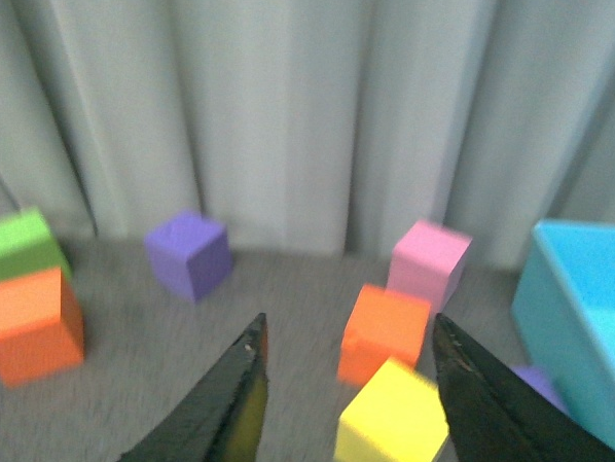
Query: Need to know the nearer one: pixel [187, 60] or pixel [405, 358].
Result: pixel [405, 358]
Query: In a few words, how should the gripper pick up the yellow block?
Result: Grip it gently by opposite sides.
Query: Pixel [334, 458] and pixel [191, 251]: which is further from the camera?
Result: Probably pixel [191, 251].
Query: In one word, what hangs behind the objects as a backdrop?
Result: Curtain
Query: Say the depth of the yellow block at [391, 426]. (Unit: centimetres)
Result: Depth: 25.1 cm.
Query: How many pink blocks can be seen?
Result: There is one pink block.
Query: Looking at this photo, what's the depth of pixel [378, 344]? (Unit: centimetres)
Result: Approximately 30.1 cm.
